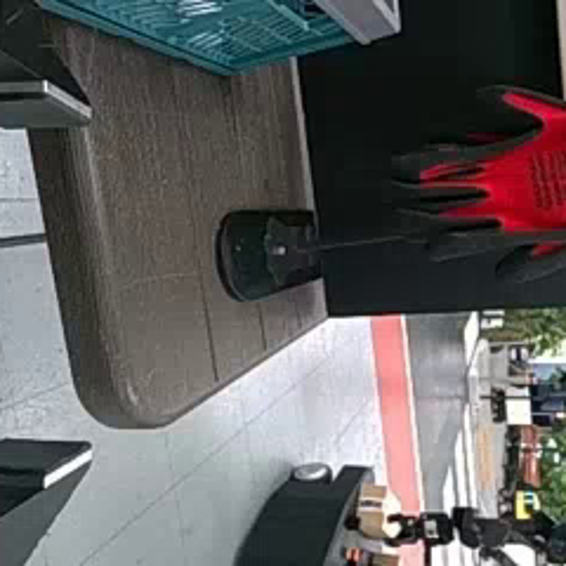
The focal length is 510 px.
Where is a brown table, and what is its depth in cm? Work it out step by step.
Position in the image: (159, 237)
Edge pixels: (159, 57), (198, 401)
Span in pixels = √((198 - 159)² + (401 - 57)²) = 346 px
Actual span ≈ 25.0 cm
Depth = focal length · actual span / span in pixels = 510 · 25.0 / 346 = 36.8 cm
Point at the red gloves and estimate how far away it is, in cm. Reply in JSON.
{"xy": [524, 178], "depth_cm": 35.4}
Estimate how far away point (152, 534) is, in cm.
134.5
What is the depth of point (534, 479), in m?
4.63
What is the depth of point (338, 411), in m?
2.62
